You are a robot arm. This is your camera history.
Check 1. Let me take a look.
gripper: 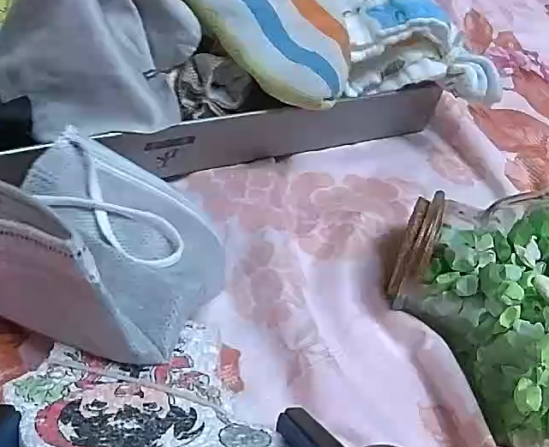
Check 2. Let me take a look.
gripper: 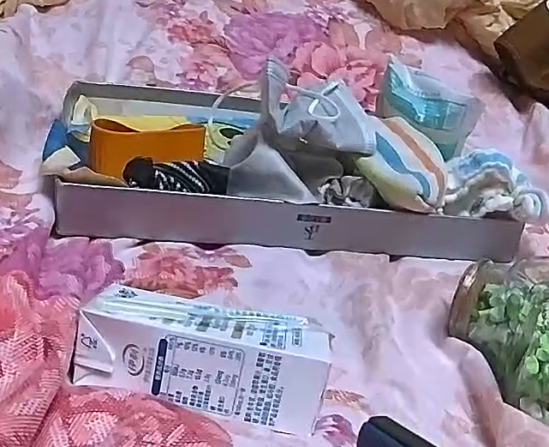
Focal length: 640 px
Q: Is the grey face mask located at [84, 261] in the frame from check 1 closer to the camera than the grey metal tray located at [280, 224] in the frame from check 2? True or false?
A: True.
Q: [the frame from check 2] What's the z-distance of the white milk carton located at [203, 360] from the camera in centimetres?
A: 26.9 centimeters.
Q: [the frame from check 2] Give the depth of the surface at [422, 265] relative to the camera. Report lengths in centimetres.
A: 46.1 centimeters.
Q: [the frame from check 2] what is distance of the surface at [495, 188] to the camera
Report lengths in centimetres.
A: 46.3 centimeters.
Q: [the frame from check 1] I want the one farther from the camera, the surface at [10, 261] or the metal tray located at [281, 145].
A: The metal tray located at [281, 145].
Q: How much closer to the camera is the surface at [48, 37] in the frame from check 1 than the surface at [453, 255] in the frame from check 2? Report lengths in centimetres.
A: 21.8 centimeters.
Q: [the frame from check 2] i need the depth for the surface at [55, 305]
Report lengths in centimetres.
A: 30.6 centimeters.
